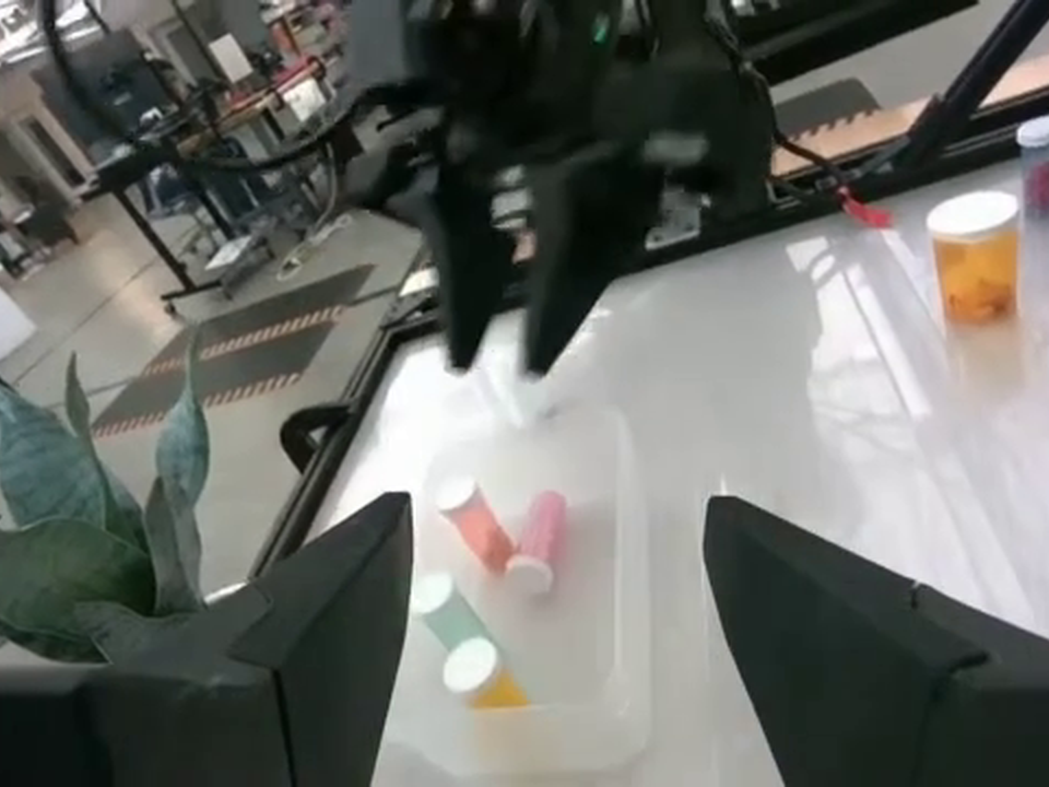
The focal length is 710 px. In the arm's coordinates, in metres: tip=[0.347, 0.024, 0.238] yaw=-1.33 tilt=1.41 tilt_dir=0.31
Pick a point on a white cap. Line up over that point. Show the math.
White cap: at (969, 217)
Going straight down, the gripper lands: below the picture
Error right in the picture ≈ 0.224 m
Error up in the picture ≈ 0.318 m
Picture right, in the arm's axes = (cos(yaw), sin(yaw)) = (cos(-1.33), sin(-1.33)) = (0.238, -0.971)
Picture up, in the arm's axes = (-sin(yaw), cos(yaw)) = (0.971, 0.238)
Move = error right · picture right + error up · picture up = 0.224 · (0.238, -0.971) + 0.318 · (0.971, 0.238) = (0.362, -0.142) m
Target = tip + move = (0.347, 0.024) + (0.362, -0.142) = (0.709, -0.118) m
Distance to move = √(0.362² + (-0.142)²) = 0.389 m
Already lined up (within 0.02 m)? 0.389 ≥ 0.02, so no
